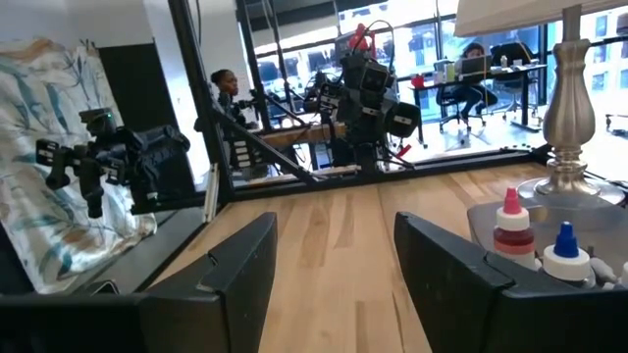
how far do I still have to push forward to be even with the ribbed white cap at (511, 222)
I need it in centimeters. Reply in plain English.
Roughly 17.1 cm.
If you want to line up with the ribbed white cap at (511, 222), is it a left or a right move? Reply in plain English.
Right.
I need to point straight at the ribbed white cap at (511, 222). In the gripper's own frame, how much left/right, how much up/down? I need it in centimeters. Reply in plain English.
It's 17.8 cm to the right and 9.3 cm down.
